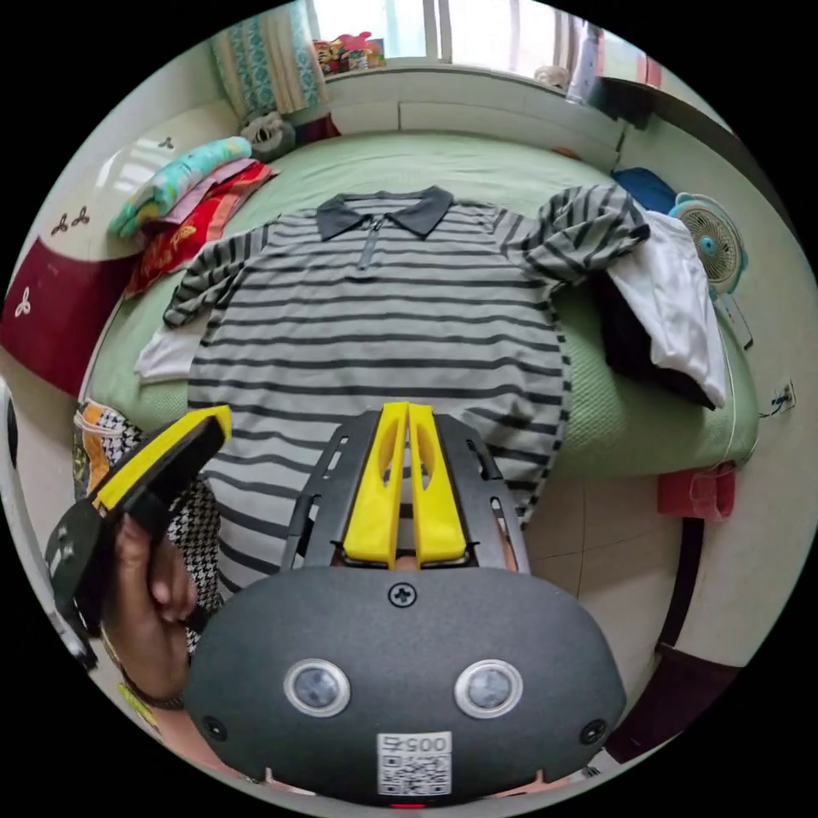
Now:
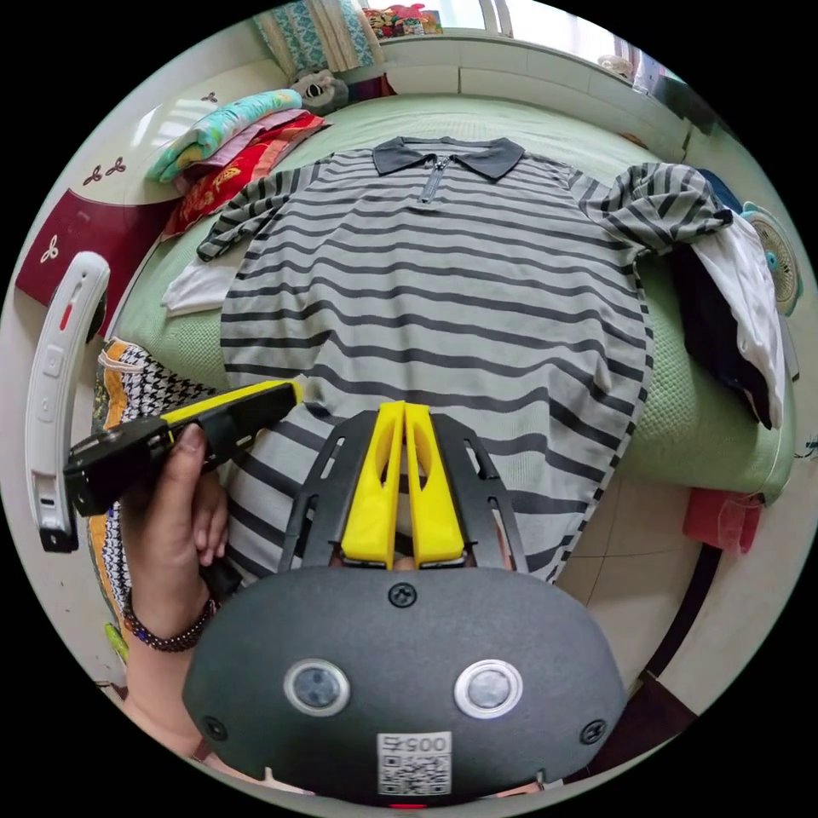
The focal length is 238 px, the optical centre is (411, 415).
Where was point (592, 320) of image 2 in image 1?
[507, 366]
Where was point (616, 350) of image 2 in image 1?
[534, 384]
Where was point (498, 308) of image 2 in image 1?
[426, 366]
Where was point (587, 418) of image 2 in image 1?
[513, 445]
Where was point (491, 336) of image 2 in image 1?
[422, 392]
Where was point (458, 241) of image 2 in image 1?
[392, 306]
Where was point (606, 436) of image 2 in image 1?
[534, 456]
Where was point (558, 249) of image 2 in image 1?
[479, 299]
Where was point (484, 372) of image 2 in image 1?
hidden
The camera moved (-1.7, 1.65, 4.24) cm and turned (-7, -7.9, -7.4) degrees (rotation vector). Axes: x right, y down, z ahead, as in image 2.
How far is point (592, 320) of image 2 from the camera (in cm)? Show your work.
Match in image 1: (507, 366)
Lens distortion: too large to triangulate
Depth by eye ≈ 14.8 cm
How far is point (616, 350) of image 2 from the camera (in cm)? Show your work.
Match in image 1: (534, 384)
Lens distortion: too large to triangulate
Depth by eye ≈ 14.7 cm
